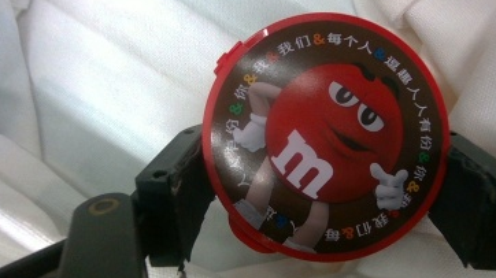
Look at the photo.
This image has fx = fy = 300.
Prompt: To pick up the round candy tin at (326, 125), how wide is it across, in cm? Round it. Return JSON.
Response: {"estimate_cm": 7}

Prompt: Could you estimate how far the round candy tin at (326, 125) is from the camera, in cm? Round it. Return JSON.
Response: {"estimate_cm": 8}

